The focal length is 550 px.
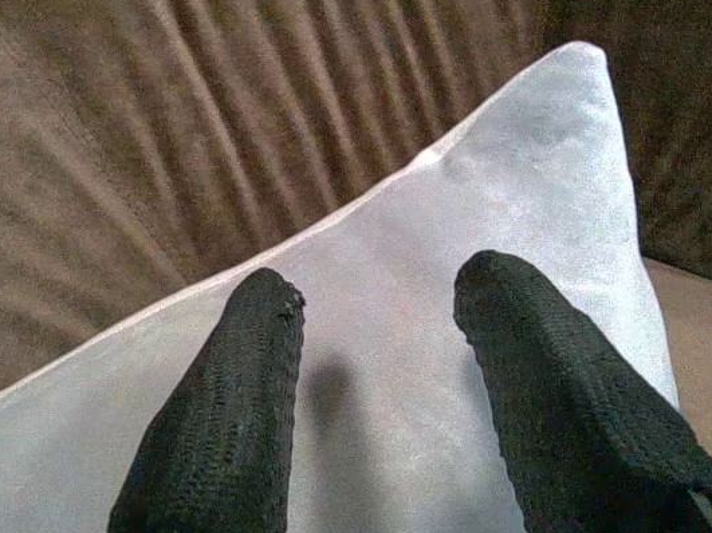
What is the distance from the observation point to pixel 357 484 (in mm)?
121

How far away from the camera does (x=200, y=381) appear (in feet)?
0.226

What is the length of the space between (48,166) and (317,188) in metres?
0.211

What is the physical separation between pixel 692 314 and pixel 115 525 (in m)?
0.495

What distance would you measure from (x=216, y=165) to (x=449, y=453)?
1.215 feet

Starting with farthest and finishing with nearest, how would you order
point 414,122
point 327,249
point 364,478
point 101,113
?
point 414,122, point 101,113, point 327,249, point 364,478

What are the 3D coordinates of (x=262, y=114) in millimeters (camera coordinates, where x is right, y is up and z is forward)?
(-78, 126, 445)

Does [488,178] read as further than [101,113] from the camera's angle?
No

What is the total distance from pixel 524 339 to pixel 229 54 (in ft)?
1.356

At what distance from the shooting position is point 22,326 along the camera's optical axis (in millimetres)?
350

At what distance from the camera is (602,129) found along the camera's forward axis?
195 mm

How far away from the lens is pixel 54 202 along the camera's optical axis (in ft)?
1.234

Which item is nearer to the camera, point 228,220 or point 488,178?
point 488,178

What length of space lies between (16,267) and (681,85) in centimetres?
50.5

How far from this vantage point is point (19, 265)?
1.166 ft

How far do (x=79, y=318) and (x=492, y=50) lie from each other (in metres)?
0.395

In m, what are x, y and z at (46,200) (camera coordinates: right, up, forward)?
(-0.218, 0.047, 0.373)

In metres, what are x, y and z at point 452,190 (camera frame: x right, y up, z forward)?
(0.036, 0.029, 0.204)

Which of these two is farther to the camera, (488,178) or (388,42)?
(388,42)

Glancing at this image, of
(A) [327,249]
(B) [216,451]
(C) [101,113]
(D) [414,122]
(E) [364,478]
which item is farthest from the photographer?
(D) [414,122]

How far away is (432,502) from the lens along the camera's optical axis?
114mm

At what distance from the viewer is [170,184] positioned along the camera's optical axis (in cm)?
43.1

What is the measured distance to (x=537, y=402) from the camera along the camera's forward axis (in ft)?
0.235
